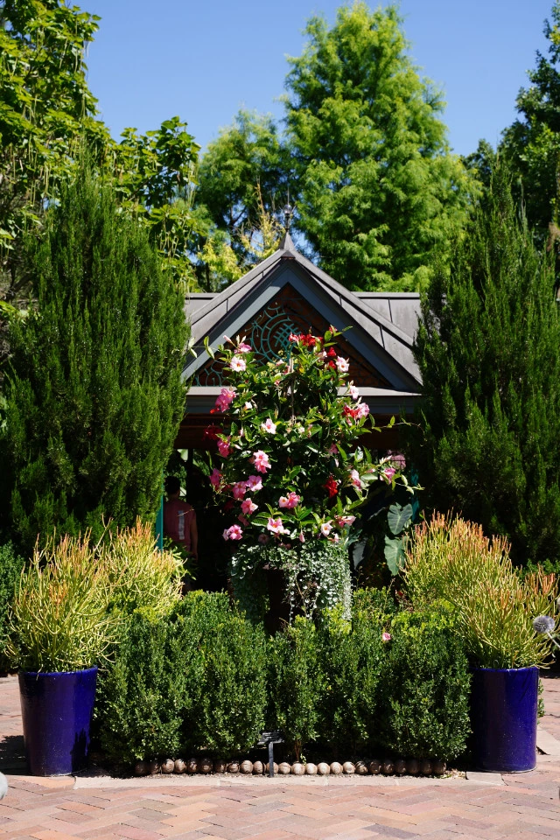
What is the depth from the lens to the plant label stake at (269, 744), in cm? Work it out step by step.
Opposite edges: (280, 734), (269, 776)
Actual size across the line of sight ≈ 28.1 cm
Apparent size = √((280 - 269)² + (776 - 734)²) = 43 px
Focal length ≈ 880 px
Distance from the camera = focal length · actual size / apparent size = 880 · 28.1 / 43 = 575.1 cm
